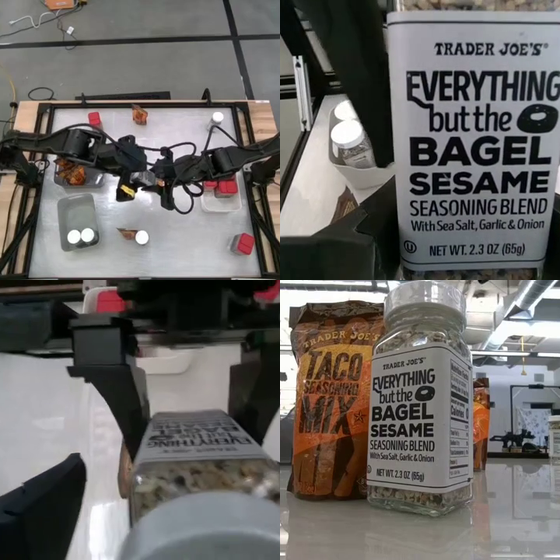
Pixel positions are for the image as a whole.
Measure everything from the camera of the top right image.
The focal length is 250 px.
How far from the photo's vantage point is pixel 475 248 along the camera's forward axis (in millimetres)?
74

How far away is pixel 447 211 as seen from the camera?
7.1 centimetres

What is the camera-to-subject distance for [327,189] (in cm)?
44.1

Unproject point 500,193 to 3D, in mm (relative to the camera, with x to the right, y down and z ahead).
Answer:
(22, 15, 68)

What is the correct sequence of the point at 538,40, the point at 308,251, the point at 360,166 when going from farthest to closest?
the point at 360,166 > the point at 538,40 > the point at 308,251

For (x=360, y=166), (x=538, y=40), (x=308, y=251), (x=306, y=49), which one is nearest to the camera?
(x=308, y=251)

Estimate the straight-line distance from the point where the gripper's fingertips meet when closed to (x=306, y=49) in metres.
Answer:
0.532

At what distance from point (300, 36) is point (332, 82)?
0.452 feet

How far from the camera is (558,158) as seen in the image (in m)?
0.065

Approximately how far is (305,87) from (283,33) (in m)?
0.106

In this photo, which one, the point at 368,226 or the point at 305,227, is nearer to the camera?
the point at 368,226

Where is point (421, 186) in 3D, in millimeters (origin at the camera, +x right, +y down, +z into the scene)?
(1, 13, 69)

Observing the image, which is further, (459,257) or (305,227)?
(305,227)

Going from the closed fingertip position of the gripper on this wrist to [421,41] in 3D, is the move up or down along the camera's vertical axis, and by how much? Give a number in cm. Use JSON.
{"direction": "up", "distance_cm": 4.2}

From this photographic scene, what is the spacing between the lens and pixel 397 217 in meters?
0.072

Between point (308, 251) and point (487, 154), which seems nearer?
point (308, 251)

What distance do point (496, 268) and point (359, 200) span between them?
371 mm

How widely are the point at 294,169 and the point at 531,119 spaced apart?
494 millimetres

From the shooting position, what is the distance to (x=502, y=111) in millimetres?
63

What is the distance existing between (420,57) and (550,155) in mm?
42

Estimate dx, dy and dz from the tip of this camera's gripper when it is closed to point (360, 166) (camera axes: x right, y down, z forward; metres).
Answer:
(-0.108, 0.022, 0.282)

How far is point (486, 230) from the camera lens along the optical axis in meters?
0.072

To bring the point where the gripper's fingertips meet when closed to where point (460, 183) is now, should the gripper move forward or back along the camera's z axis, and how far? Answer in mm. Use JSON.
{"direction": "back", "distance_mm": 40}

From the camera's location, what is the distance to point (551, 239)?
70mm

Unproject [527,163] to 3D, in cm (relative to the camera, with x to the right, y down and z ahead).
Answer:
(2.9, 0.6, 6.6)

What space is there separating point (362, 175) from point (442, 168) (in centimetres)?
34.1

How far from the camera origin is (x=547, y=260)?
0.238 feet
